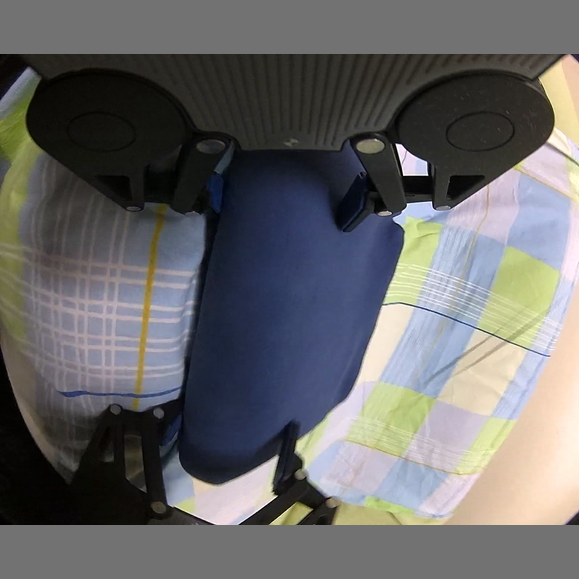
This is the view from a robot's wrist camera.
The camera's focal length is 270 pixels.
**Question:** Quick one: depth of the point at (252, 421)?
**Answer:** 0.147 m

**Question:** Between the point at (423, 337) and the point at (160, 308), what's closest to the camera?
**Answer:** the point at (160, 308)

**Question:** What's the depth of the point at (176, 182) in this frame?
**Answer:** 0.080 m

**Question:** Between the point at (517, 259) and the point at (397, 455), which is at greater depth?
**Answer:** the point at (397, 455)

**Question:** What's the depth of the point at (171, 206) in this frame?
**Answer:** 0.093 m

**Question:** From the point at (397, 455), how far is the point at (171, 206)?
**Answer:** 0.649 m

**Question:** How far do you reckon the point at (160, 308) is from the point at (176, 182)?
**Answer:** 0.069 m

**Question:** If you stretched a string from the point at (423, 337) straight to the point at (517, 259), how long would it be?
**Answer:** 0.244 m

